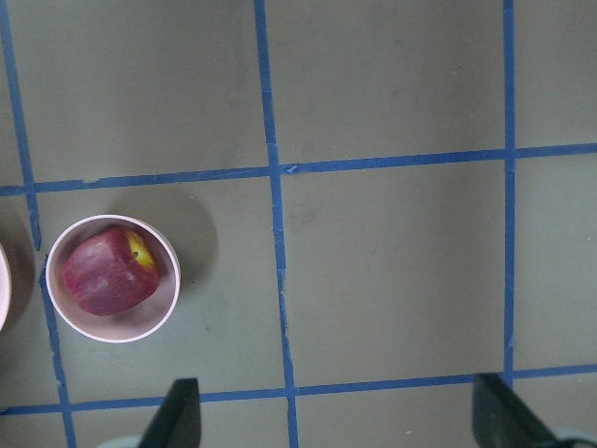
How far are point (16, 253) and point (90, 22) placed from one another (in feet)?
0.783

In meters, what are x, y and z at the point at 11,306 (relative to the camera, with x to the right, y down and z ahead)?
(-0.297, 0.085, 0.463)

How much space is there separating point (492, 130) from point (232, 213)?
270 mm

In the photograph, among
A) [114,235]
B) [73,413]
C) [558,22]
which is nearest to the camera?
[114,235]

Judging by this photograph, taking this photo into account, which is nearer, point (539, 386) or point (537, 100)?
point (537, 100)

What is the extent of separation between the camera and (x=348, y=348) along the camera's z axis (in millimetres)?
476

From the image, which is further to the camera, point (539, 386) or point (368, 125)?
point (539, 386)

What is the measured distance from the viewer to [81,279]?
15.29 inches

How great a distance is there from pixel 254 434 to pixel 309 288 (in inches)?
6.90

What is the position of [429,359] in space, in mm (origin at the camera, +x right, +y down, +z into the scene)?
(140, 145, 479)

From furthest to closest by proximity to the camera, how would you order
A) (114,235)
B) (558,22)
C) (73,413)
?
(73,413) > (558,22) > (114,235)

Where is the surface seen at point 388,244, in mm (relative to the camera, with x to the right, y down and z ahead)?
(92, 21, 458)

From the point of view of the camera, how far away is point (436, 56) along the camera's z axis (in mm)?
431

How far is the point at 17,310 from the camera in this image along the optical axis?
463 mm

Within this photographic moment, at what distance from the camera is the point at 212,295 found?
1.527 ft

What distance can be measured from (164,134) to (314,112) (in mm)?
148

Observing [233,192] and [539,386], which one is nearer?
[233,192]

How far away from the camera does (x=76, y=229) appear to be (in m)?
0.404

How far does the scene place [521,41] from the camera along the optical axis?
1.410 ft

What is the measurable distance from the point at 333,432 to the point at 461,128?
348mm

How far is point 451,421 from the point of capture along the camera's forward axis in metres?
0.491

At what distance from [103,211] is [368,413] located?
35.1 cm

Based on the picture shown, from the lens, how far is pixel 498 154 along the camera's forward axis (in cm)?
44.6
